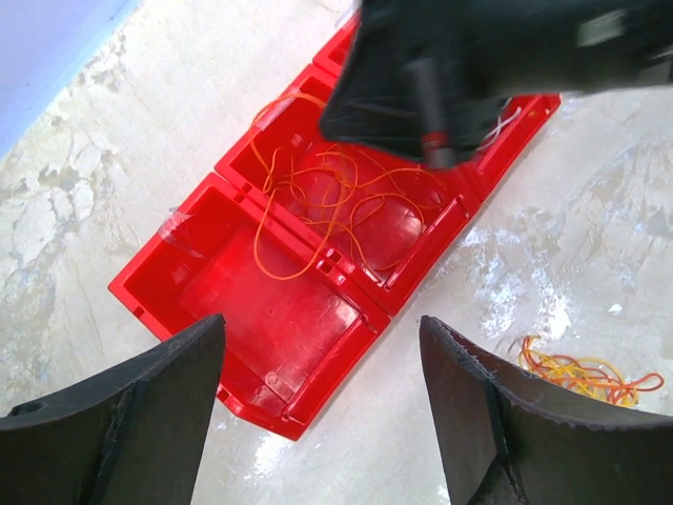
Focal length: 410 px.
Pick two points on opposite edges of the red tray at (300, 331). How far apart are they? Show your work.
Real size ≈ 17.9 cm
Opposite edges: (166, 224), (340, 382)
Apparent size = sqrt((340 - 166)^2 + (382 - 224)^2) = 235 px
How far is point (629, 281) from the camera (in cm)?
34.2
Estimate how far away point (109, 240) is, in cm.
40.3
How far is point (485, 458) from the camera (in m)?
0.08
